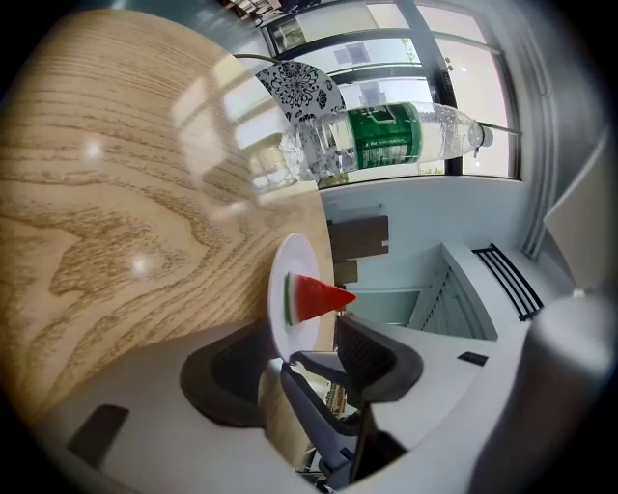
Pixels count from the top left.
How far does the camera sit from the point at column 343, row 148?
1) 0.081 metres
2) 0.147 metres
2)
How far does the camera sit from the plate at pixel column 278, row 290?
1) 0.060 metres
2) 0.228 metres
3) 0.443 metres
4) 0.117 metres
4)
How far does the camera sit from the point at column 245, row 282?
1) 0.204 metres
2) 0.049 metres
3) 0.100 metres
3)
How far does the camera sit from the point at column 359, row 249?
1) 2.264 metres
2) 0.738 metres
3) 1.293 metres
1)
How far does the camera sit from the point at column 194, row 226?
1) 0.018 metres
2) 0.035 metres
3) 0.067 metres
3)
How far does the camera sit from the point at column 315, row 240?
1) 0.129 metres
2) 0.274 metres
2)
